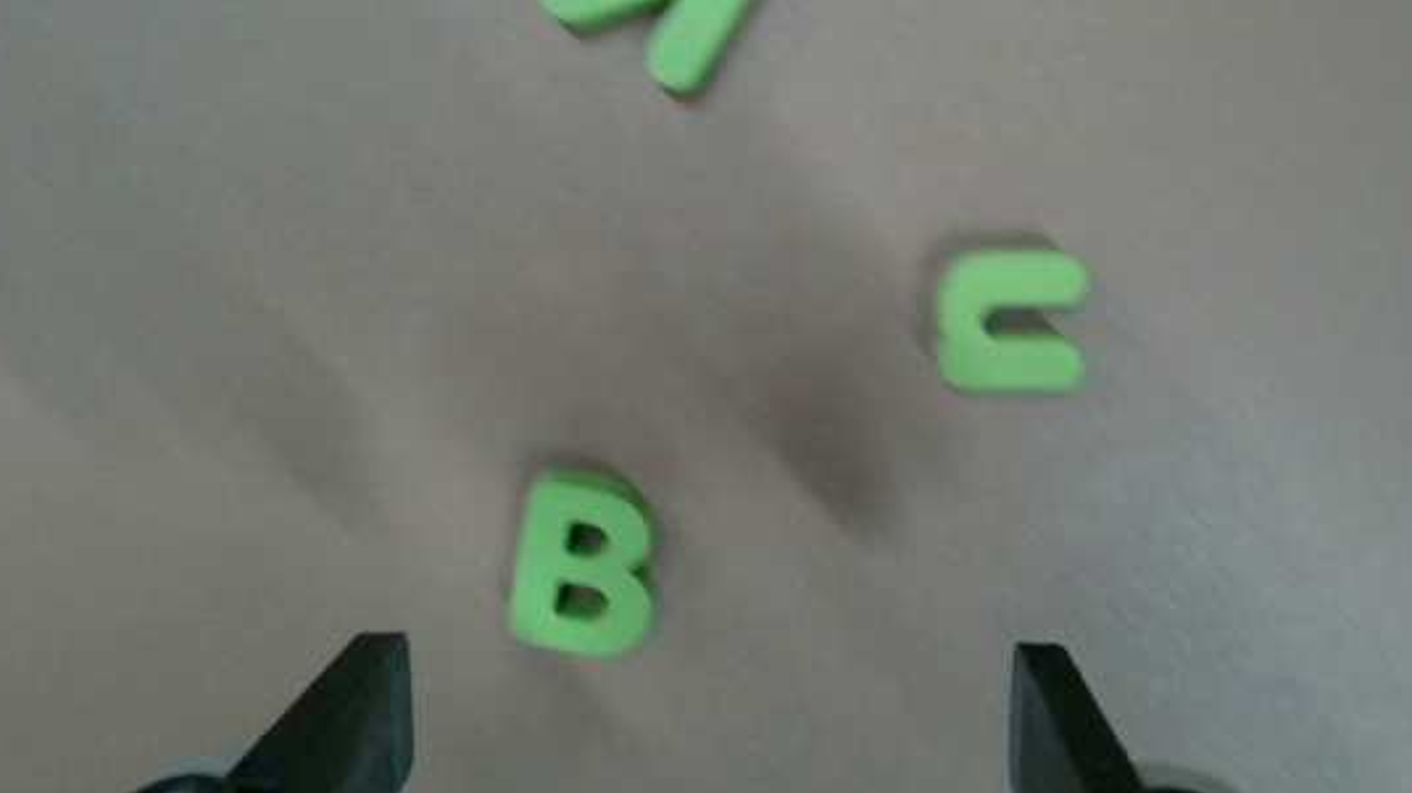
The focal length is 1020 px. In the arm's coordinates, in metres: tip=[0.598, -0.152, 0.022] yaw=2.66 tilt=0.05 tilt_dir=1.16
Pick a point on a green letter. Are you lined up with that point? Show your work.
Green letter: pixel (578, 580)
Where the gripper would land: (722, 610)
Offset right in the image ≈ -0.026 m
Offset up in the image ≈ 0.009 m
Image right, in the arm's axes = (cos(yaw), sin(yaw)) = (cos(2.66), sin(2.66)) = (-0.886, 0.463)
Image up, in the arm's axes = (-sin(yaw), cos(yaw)) = (-0.463, -0.886)
Move = offset right × image right + offset up × image up = -0.026 × (-0.886, 0.463) + 0.009 × (-0.463, -0.886) = (0.019, -0.020) m
Goal = tip + move = (0.598, -0.152) + (0.019, -0.020) = (0.617, -0.172) m
Distance to move = √(0.019² + (-0.020)²) = 0.028 m
Lined up (within 0.02 m)? 0.028 ≥ 0.02, so no
